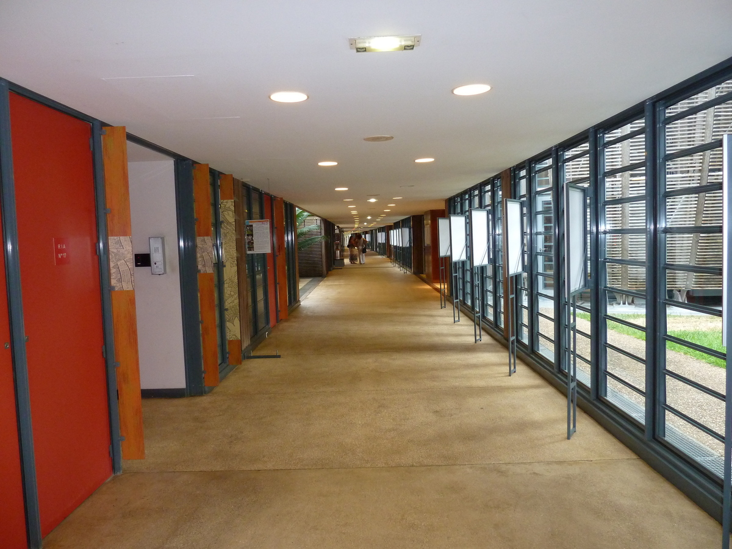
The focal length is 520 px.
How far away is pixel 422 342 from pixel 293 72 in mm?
5398

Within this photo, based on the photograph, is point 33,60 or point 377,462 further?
point 377,462

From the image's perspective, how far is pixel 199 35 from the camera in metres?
2.11

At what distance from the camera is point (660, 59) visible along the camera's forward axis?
8.45ft

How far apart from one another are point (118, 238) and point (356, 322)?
6132 millimetres

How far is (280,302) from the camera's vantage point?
9844 mm

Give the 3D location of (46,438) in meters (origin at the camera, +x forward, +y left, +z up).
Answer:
(2.80, 1.71, -0.88)

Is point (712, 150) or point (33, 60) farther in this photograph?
point (712, 150)

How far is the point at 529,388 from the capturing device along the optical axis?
517 centimetres

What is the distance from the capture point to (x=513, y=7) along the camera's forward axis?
1951mm

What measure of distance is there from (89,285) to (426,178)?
5.14 metres

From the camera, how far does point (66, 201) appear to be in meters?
3.05

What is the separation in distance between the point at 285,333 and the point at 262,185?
2.42 m

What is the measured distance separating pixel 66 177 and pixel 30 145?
33 cm

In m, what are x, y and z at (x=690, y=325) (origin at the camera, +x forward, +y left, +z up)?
(3.43, -2.13, -0.33)

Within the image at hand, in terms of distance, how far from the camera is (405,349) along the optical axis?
23.2ft

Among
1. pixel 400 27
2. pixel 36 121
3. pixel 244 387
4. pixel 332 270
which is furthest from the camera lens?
pixel 332 270

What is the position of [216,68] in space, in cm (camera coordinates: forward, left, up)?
(250, 71, 98)

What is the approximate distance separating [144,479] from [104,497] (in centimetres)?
28

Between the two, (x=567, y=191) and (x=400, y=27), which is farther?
(x=567, y=191)

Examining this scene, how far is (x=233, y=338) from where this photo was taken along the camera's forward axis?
611cm

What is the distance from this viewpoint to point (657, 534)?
2.65 meters

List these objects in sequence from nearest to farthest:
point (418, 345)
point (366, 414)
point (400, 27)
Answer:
point (400, 27), point (366, 414), point (418, 345)
